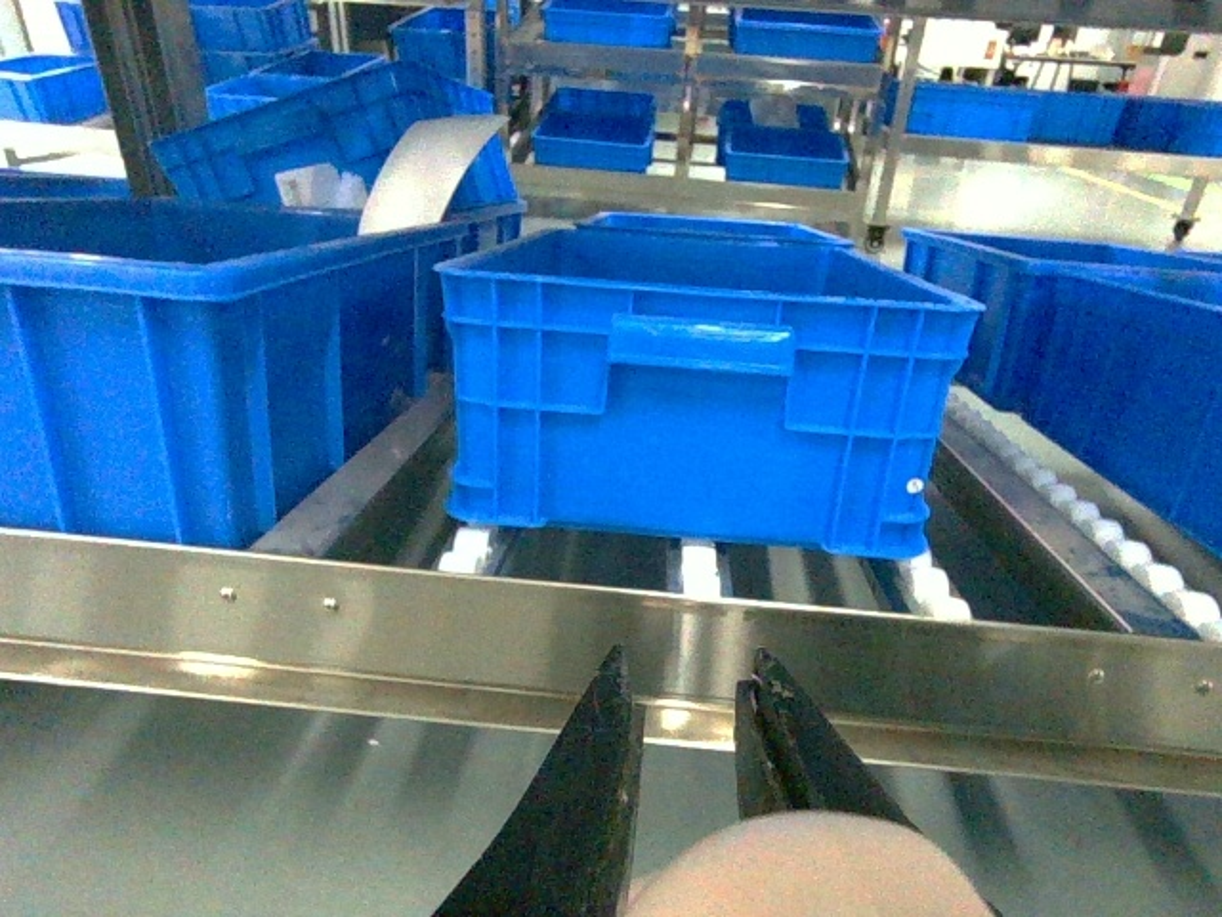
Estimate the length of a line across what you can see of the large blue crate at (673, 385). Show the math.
Actual span ≈ 28.4 cm
Opposite edges: (454, 367), (941, 408)
Span in pixels = √((941 - 454)² + (408 - 367)²) = 489 px
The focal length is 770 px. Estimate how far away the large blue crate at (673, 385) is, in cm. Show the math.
Distance from the camera = focal length · actual span / span in pixels = 770 · 28.4 / 489 = 44.7 cm
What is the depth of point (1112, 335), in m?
0.681
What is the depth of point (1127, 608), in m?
0.423
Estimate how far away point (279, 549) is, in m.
0.413
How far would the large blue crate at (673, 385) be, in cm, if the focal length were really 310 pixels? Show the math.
Distance from the camera = focal length · actual span / span in pixels = 310 · 28.4 / 489 = 18.0 cm
